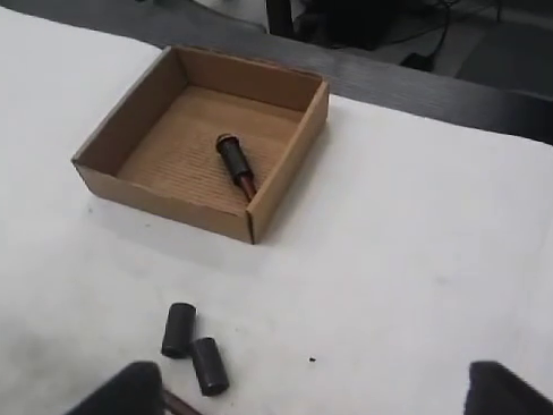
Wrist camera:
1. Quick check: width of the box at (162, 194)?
It measures about 0.161 meters.
